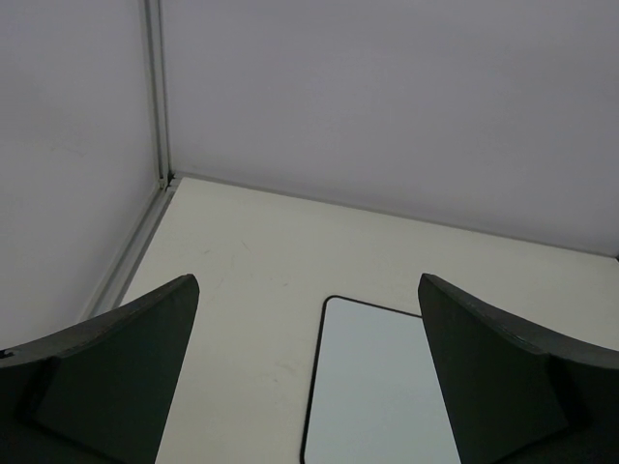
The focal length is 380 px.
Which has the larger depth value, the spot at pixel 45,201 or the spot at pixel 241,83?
spot at pixel 241,83
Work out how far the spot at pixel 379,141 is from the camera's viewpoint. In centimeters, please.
80.8
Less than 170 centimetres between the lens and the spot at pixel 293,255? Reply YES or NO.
YES
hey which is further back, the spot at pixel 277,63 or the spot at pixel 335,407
spot at pixel 277,63
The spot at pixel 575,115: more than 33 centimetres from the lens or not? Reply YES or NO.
YES
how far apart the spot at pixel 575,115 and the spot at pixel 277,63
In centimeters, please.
59.2
